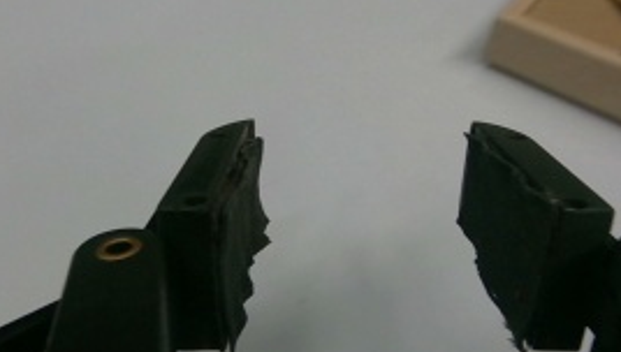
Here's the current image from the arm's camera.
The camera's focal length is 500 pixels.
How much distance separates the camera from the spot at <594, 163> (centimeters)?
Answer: Roughly 21.6 centimeters.
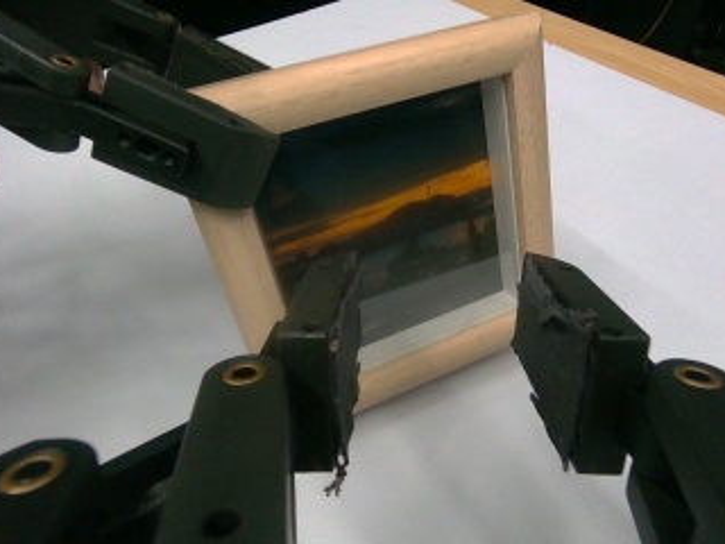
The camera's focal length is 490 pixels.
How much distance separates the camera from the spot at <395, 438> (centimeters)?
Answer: Roughly 18.6 centimeters.
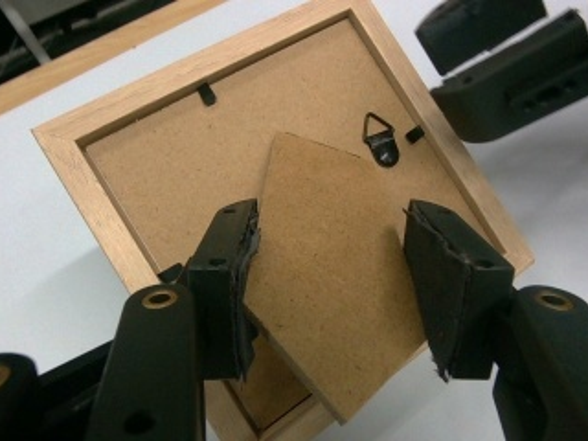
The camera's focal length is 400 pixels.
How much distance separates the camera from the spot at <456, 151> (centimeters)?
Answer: Roughly 13.4 centimeters.
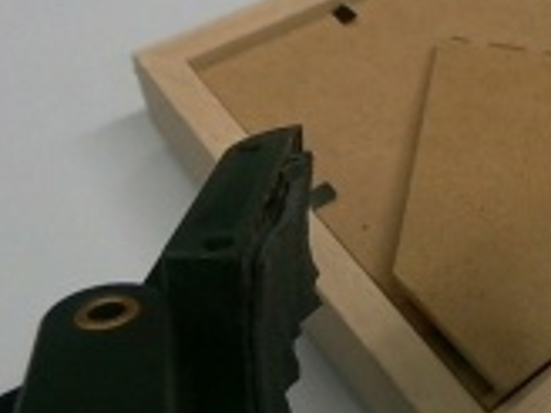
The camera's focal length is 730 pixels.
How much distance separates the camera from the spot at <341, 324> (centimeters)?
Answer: Roughly 13.3 centimeters.
